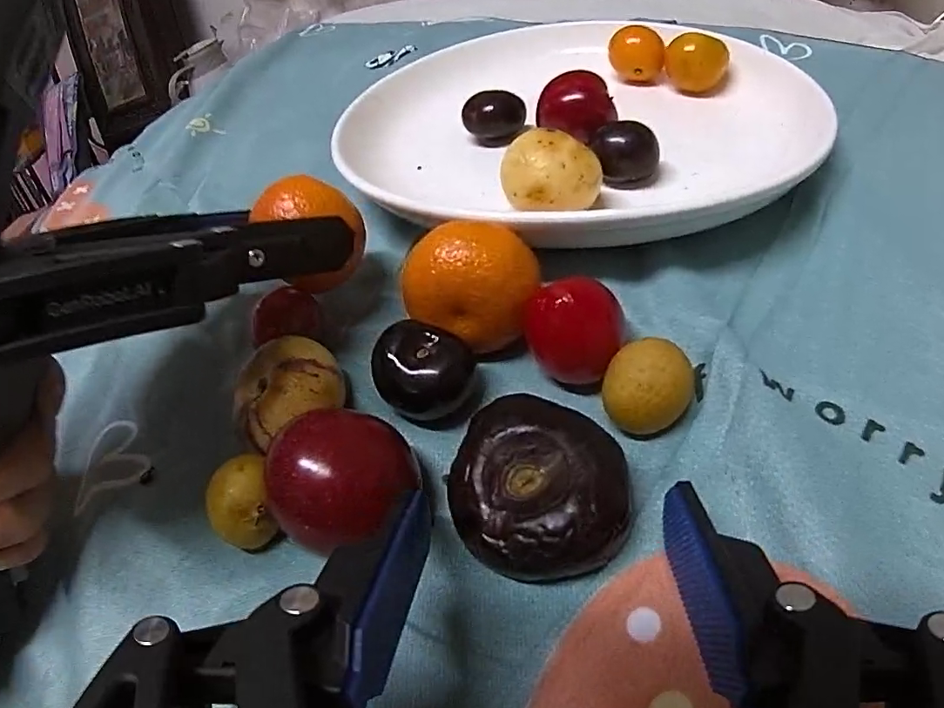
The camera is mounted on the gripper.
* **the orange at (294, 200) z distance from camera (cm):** 16
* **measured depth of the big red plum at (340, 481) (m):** 0.12
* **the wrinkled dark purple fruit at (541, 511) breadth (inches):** 2
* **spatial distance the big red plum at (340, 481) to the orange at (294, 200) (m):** 0.10
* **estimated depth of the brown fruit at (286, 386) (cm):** 15
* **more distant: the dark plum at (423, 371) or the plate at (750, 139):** plate
